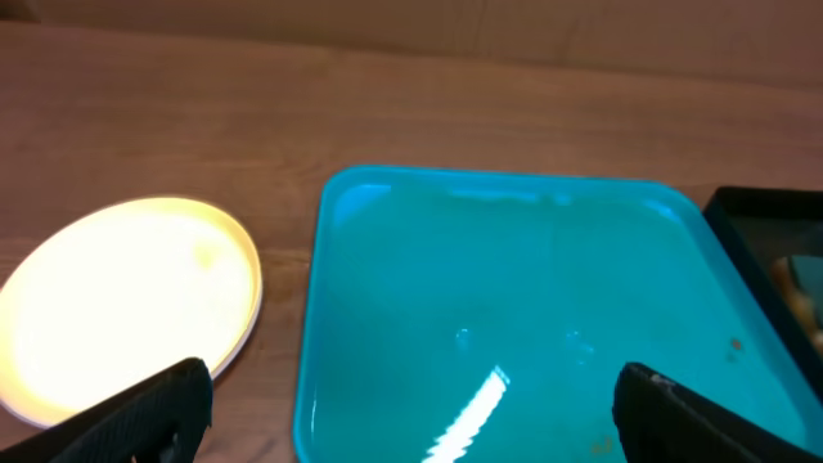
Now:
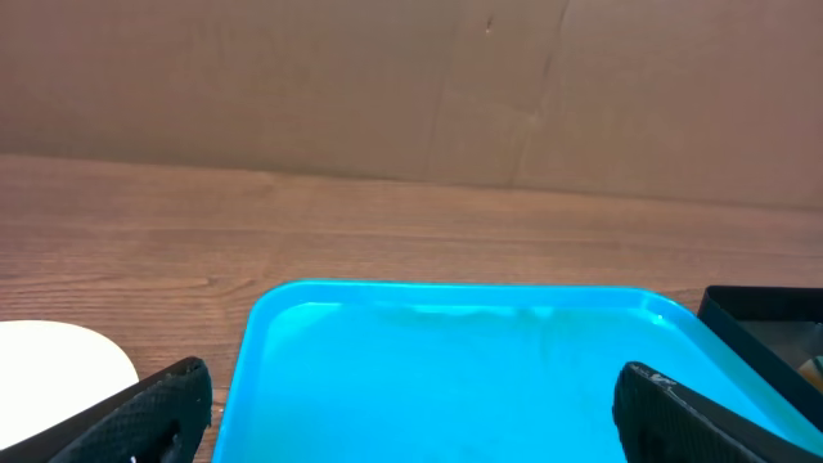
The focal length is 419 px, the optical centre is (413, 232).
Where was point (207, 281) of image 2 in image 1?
[283, 161]
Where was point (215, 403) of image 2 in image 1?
[305, 261]
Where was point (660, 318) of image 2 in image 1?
[668, 211]
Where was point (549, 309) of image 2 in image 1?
[571, 199]
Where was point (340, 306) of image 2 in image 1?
[392, 189]
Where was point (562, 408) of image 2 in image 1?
[562, 282]
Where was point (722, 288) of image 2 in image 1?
[731, 189]
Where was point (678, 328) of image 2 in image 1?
[681, 222]
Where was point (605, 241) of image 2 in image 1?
[642, 130]
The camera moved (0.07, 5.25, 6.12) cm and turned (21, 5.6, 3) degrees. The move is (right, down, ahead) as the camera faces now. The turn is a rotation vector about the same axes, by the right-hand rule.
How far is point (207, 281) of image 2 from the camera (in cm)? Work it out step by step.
Same point in image 1: (283, 161)
Lens distortion: small
Corrected for the turn = (283, 161) rotated by (-21, -5.6, -3) degrees = (235, 325)
Disparity in y = 325 - 281 = 44 px
Pixels from centre = 325 - 232 = 93 px
Depth = (focal length * move down - pixels from centre * move ahead) / disparity = (419 * 5.25 - 93 * 6.12) / 44 = (2199.75 - 569.16) / 44 = 1630.59 / 44 = 37.1 cm
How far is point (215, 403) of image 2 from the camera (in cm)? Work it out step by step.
Same point in image 1: (305, 261)
Lens distortion: small
Corrected for the turn = (305, 261) rotated by (-21, -5.6, -3) degrees = (252, 439)
Disparity in x = 252 - 215 = 37 px
Pixels from centre = 252 - 413 = -161 px
Depth = (focal length * move right - pixels from centre * move ahead) / disparity = (419 * 0.07 - (-161) * 6.12) / 37 = (29.33 - (-985.32)) / 37 = 1014.65 / 37 = 27.4 cm
